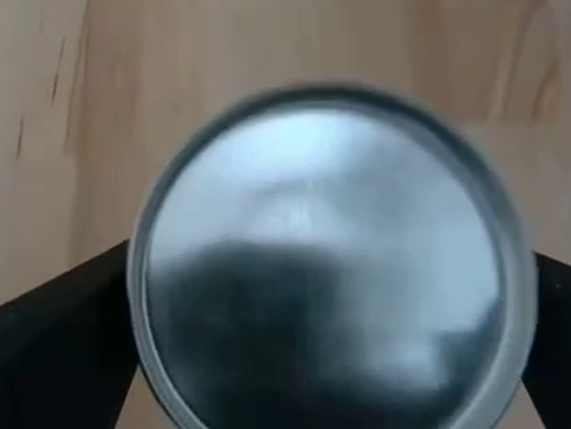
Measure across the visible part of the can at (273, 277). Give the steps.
True span ≈ 6.6 cm
Opposite edges: (128, 279), (535, 275)
Span in pixels = √((535 - 128)² + (279 - 275)²) = 407 px
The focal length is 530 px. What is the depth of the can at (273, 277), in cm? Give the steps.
Depth = focal length · true span / span in pixels = 530 · 6.6 / 407 = 8.6 cm
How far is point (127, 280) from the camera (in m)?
0.087
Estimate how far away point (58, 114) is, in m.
0.191
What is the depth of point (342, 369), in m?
0.083
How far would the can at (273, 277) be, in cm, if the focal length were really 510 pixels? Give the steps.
Depth = focal length · true span / span in pixels = 510 · 6.6 / 407 = 8.3 cm
